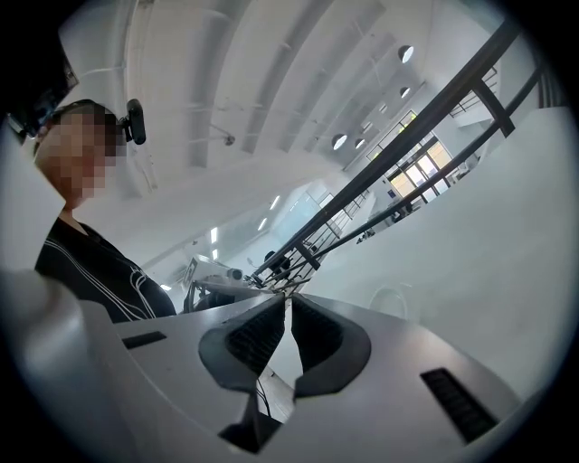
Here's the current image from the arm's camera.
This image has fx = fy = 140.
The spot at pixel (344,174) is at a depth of 754.7 cm.
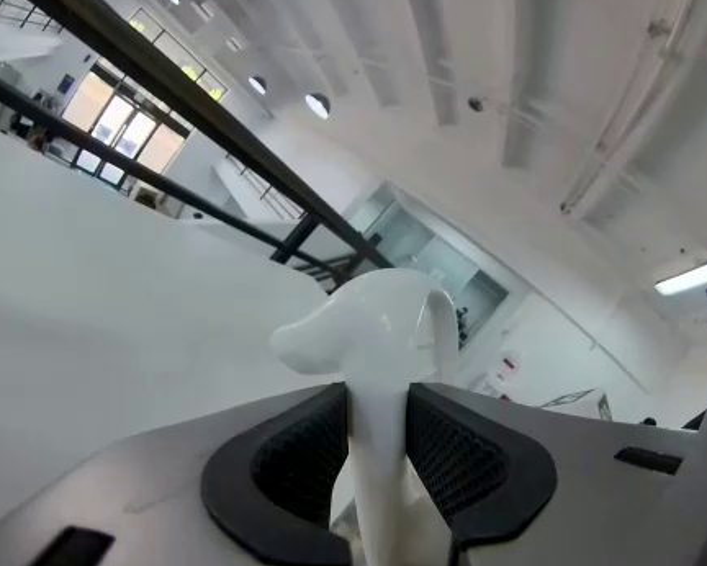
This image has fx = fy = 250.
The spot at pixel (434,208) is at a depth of 478.8 cm.
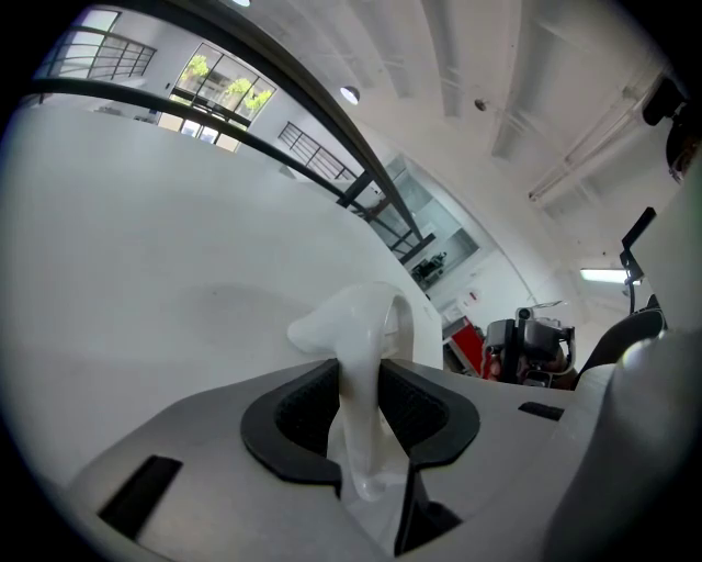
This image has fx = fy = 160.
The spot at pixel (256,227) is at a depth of 25.8 cm.
